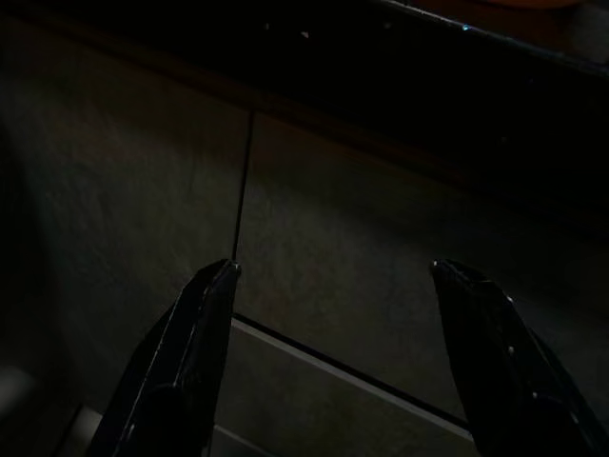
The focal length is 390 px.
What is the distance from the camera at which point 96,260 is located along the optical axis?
1.060 ft

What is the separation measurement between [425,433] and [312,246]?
0.168m

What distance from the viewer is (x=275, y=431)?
0.362 metres

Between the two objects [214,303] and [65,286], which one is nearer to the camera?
[214,303]

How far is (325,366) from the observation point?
28.1 centimetres

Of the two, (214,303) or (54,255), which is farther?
(54,255)

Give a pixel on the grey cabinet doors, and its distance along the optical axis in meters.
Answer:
(333, 239), 0.218 meters

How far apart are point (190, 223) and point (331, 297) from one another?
0.104m

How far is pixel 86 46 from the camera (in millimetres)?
215

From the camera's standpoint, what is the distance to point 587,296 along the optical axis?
0.589 ft

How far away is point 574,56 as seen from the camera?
12.0cm

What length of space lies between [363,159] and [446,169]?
1.54 inches

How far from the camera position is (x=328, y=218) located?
21.2 centimetres

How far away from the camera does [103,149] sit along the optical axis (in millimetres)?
251

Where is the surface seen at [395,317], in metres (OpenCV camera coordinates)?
(0.051, 0.053, 0.231)

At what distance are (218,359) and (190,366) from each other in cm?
1.9

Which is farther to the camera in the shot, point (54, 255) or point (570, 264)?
point (54, 255)

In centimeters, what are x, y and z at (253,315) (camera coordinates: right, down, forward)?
(-4.1, 6.4, 28.1)
